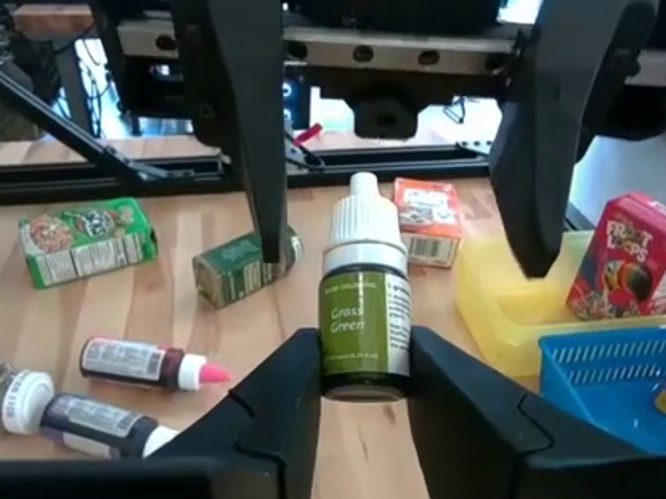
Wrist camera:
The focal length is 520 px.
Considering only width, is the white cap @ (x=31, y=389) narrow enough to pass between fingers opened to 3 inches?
Yes

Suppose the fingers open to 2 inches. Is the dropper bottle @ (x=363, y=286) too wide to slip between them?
No

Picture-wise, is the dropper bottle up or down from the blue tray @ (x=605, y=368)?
Up

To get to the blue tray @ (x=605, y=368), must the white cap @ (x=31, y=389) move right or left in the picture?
Right

